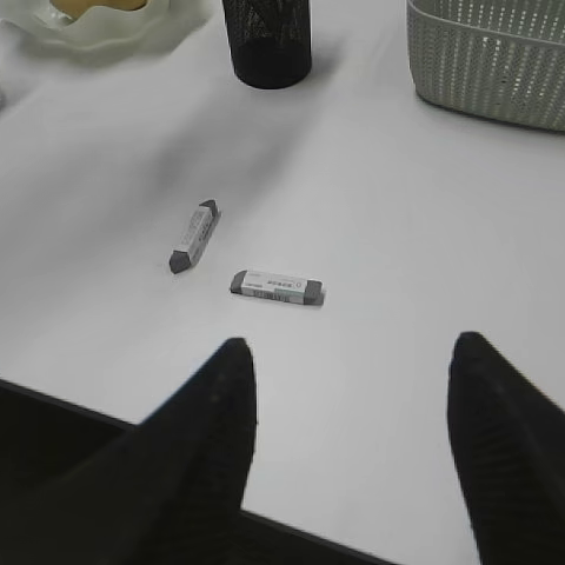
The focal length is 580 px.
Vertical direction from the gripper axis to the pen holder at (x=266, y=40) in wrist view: up
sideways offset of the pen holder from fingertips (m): 0.07 left
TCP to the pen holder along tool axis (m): 0.43
